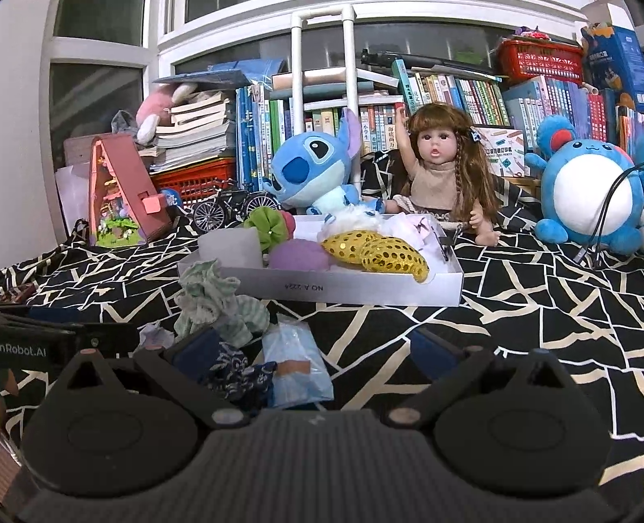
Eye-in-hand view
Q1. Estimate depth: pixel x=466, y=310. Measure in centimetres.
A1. Pixel x=466, y=310 has a depth from the camera of 25 cm.

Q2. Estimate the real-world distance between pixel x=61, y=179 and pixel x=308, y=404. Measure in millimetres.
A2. Pixel x=61, y=179 and pixel x=308, y=404 sit about 751 mm from each other.

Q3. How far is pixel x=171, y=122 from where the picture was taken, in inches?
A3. The distance from the camera to pixel x=171, y=122 is 24 in.

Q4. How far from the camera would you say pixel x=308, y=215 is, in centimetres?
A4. The z-distance from the camera to pixel x=308, y=215 is 49 cm.

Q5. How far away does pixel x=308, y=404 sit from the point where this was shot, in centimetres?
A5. From where the picture was taken, pixel x=308, y=404 is about 17 cm away.

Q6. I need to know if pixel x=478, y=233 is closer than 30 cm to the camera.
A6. no

